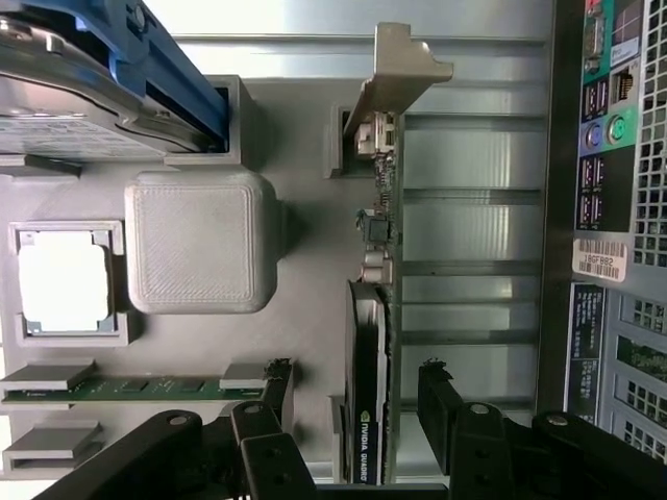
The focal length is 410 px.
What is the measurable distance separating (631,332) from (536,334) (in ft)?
0.143

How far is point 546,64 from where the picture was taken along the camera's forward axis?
211mm

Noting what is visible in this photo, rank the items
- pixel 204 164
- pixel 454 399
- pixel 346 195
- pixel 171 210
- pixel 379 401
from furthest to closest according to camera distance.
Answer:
1. pixel 346 195
2. pixel 204 164
3. pixel 379 401
4. pixel 454 399
5. pixel 171 210

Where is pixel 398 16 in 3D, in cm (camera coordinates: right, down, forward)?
(3.5, -12.7, 21.5)

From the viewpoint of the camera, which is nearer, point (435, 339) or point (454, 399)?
point (454, 399)

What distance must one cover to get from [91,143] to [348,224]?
0.123m

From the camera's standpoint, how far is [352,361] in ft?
0.499

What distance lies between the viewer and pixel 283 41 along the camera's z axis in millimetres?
217

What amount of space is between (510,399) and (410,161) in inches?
5.82

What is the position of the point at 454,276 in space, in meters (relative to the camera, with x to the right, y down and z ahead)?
(0.069, 0.012, 0.229)

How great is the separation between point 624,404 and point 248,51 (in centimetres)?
26.6

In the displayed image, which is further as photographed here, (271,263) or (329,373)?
(329,373)

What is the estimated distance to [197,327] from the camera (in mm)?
224

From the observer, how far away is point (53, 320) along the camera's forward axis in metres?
0.207

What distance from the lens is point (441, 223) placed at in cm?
22.6

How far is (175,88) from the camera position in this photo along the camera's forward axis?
0.396 ft

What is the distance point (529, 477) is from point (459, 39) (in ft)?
0.684

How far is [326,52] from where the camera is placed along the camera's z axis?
217 mm

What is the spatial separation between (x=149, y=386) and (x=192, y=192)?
169 millimetres

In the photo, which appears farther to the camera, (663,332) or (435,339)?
(435,339)

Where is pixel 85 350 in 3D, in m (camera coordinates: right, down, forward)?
(-0.135, 0.052, 0.223)

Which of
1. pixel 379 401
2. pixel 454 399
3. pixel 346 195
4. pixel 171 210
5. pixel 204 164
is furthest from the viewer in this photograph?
pixel 346 195

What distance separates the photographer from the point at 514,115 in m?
0.219
